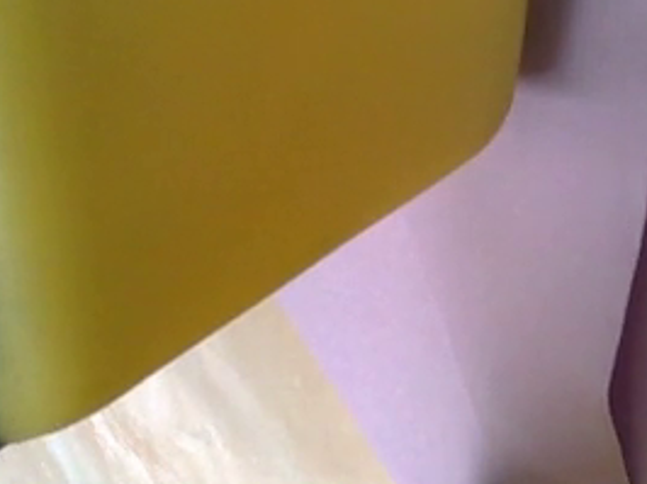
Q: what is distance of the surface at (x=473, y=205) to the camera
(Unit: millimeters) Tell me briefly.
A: The surface at (x=473, y=205) is at a depth of 82 millimeters.
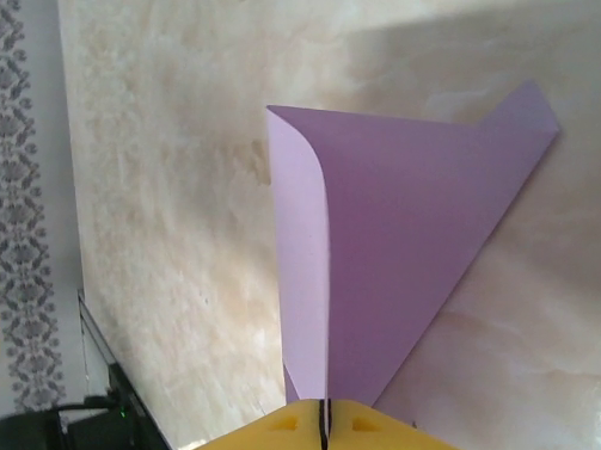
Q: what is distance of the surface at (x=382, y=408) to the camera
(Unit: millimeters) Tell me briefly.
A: The surface at (x=382, y=408) is at a depth of 172 millimeters.
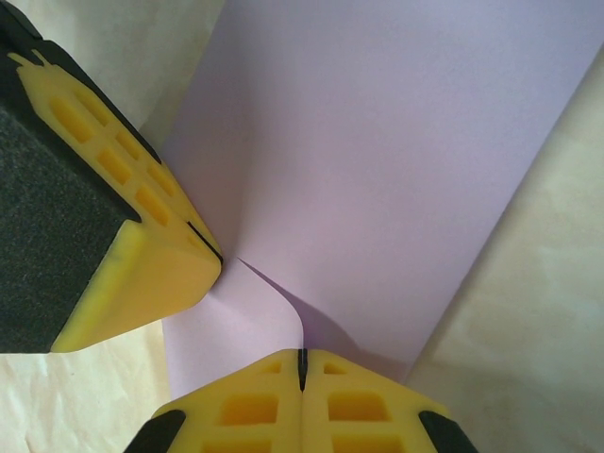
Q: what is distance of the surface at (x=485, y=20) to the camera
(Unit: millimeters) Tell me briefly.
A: The surface at (x=485, y=20) is at a depth of 82 millimeters.
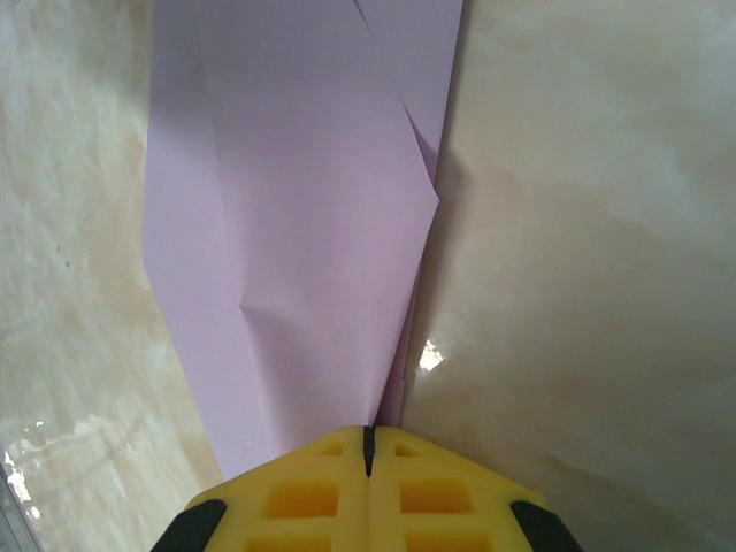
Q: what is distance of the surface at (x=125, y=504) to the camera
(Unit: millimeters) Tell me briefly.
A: The surface at (x=125, y=504) is at a depth of 176 millimeters.
